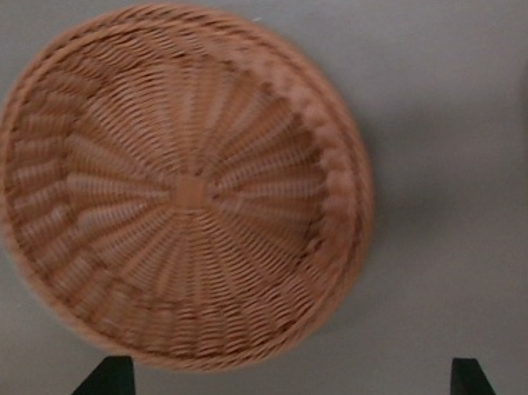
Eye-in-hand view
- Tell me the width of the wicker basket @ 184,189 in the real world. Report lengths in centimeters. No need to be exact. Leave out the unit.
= 29
